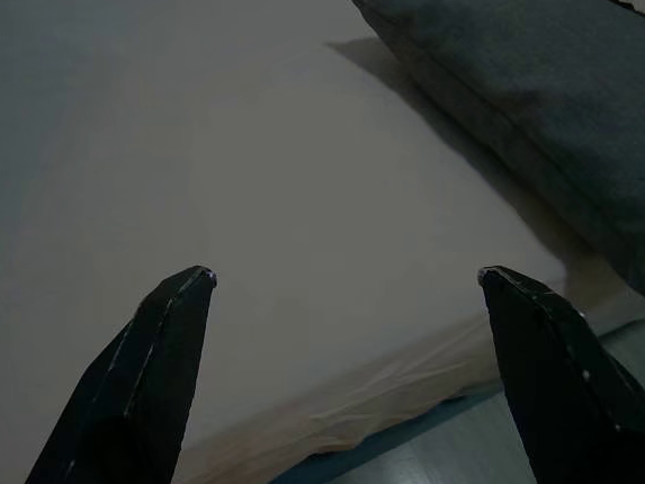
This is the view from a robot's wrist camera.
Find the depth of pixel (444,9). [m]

0.437 metres

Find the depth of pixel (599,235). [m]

0.365 metres

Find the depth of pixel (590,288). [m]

0.410 metres

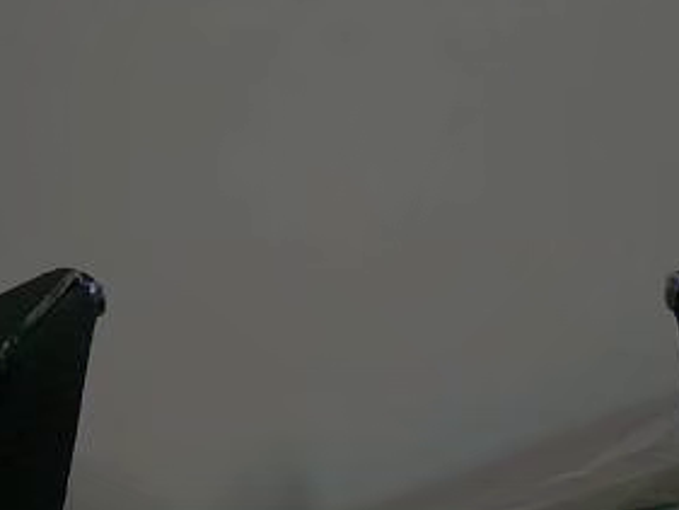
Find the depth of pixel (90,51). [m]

0.396 metres

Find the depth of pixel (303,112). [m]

0.375 metres

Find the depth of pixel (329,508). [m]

0.331 metres

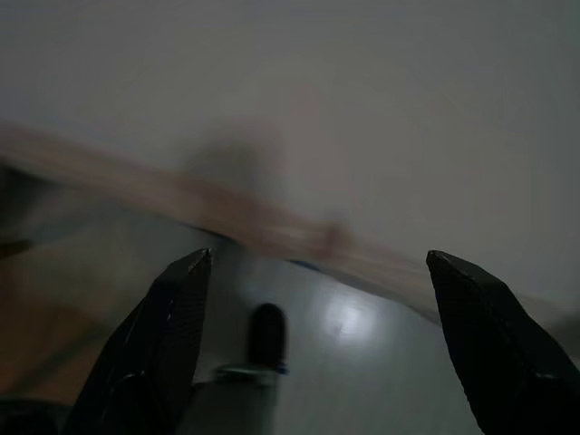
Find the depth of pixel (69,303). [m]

0.843 metres

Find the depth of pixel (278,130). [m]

0.204 metres

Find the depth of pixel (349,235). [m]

0.199 metres

